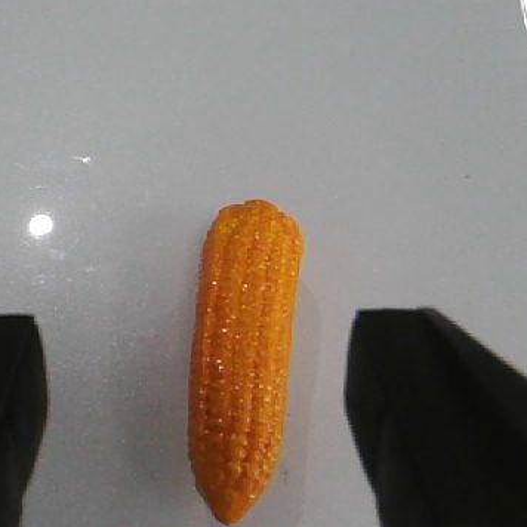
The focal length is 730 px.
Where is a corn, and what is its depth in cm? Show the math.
Pixel: (240, 356)
Opposite edges: (191, 356), (289, 367)
Size in the image = √((289 - 191)² + (367 - 356)²) = 99 px
Physical size ≈ 4.1 cm
Depth = focal length × physical size / size in the image = 730 × 4.1 / 99 = 30.2 cm
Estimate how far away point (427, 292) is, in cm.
35.7
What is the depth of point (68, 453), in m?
0.316
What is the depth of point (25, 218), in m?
0.382
